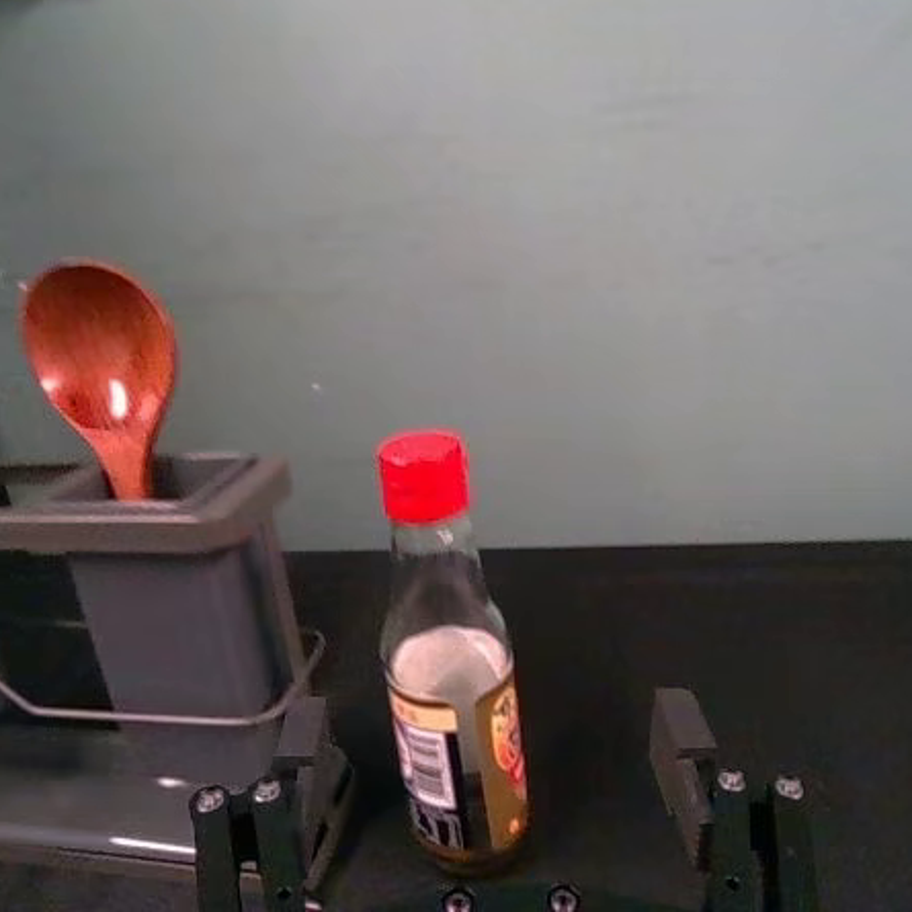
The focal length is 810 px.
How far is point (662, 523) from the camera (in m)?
0.857
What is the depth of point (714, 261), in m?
0.758
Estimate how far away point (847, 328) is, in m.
0.757
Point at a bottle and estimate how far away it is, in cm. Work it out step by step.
Pixel: (456, 689)
Edges: (408, 434), (484, 868)
Span in pixels = sqrt((484 - 408)^2 + (868 - 434)^2) = 441 px
Actual span ≈ 16.4 cm
Distance from the camera = focal length * actual span / span in pixels = 810 * 16.4 / 441 = 30.1 cm
